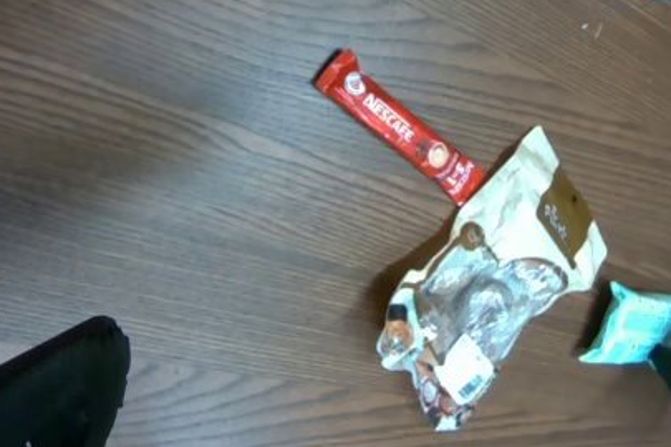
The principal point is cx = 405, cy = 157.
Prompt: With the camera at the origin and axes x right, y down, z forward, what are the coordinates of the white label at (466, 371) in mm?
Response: (48, 167, 417)

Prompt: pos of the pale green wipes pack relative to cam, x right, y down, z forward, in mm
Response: (231, 159, 518)

